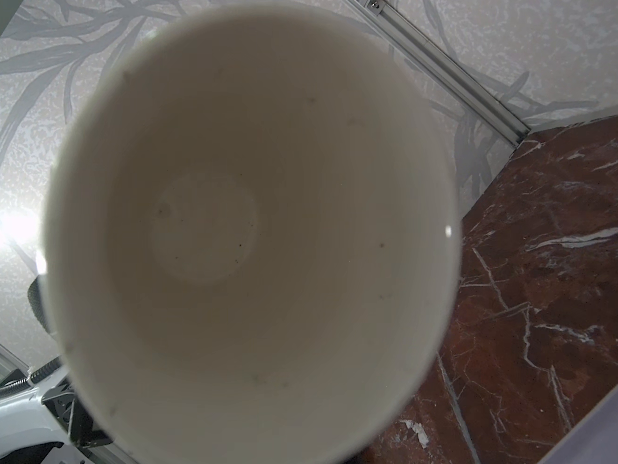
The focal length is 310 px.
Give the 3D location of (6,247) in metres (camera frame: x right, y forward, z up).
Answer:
(-0.653, 0.592, -0.032)

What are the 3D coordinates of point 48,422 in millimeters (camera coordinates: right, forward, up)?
(-244, 269, -167)

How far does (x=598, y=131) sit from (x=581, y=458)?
1.341 ft

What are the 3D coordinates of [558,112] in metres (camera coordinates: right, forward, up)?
(0.416, 0.601, 0.191)

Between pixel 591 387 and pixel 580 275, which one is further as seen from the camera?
pixel 580 275

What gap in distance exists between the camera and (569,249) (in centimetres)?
42.0

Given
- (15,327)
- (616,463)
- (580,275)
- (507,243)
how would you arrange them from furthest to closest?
(15,327)
(507,243)
(580,275)
(616,463)

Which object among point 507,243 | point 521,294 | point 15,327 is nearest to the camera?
point 521,294

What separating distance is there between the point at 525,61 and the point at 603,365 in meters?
0.442

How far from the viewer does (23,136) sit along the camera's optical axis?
0.569 m

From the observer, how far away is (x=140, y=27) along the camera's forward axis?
0.581 metres

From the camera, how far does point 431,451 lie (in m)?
0.391

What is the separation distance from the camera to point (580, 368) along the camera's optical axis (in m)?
0.332

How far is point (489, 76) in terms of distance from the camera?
62.2 cm

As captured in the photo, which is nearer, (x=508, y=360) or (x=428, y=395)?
(x=508, y=360)

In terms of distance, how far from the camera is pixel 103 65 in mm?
577

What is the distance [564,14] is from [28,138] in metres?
0.927

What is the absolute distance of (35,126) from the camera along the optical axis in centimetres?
57.1

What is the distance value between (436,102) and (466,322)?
420 millimetres

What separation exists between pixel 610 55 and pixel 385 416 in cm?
60.5

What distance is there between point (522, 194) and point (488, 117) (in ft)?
0.679

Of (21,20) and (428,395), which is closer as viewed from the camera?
(428,395)

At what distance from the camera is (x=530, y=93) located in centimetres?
60.1
